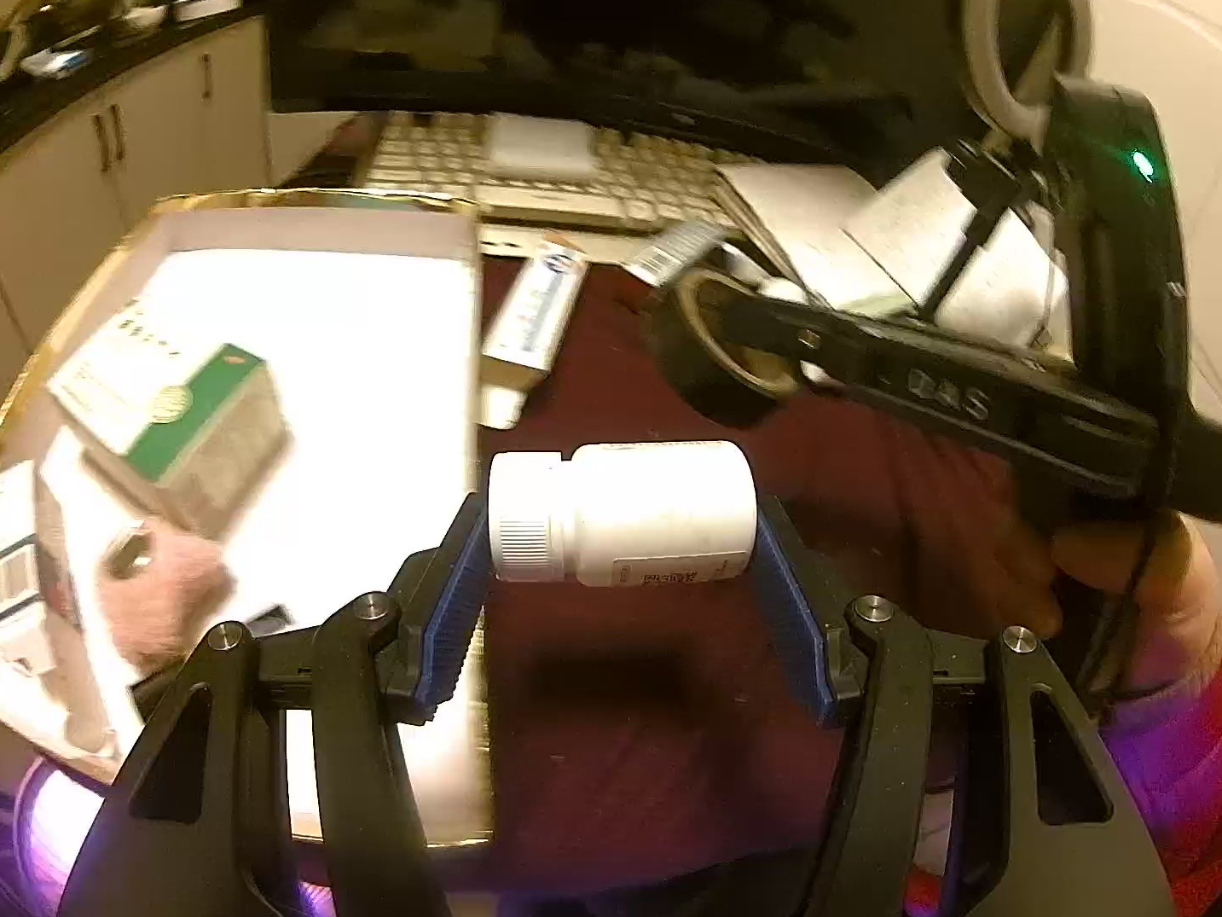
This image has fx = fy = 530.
Is the green-and-white box at column 173, row 411 on the right-hand or left-hand side of the white pill bottle in this picture?
left
Is the width of the white pill bottle greater than 0.65 inches? (Y/N)
Y
